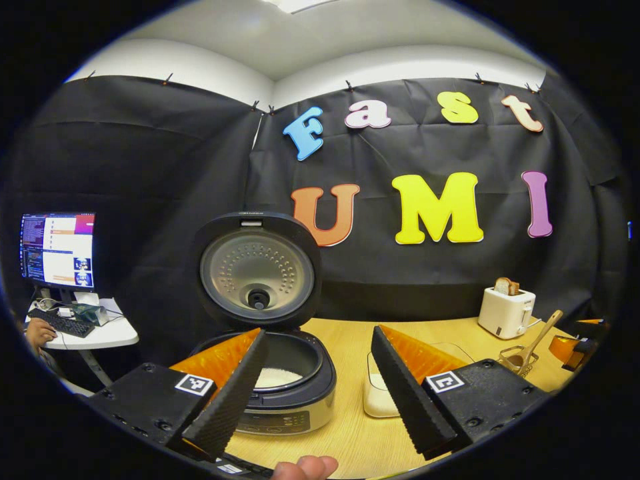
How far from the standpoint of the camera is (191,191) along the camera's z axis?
0.816 metres

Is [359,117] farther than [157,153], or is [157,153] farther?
[359,117]

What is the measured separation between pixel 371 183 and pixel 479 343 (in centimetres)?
74.6

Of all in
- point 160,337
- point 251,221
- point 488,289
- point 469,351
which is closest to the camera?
point 251,221

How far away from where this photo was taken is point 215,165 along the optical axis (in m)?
0.893

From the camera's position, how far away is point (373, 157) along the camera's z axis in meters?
0.766

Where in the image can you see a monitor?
(57, 248)

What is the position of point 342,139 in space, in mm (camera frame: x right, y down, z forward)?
(99, -512, 840)

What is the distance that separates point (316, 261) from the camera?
32.1cm

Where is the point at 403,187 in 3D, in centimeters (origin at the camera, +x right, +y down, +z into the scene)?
(30.3, -21.9, 70.1)

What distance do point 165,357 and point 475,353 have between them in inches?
49.23

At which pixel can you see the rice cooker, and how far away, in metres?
(289, 400), 0.166 metres

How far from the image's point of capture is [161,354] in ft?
2.149

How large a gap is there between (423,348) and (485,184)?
0.738 meters

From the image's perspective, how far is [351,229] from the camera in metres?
0.802

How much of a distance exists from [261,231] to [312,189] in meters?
0.660

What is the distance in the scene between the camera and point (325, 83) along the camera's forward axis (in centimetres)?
95.2

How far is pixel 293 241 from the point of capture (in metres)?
0.301

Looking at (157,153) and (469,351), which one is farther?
(157,153)
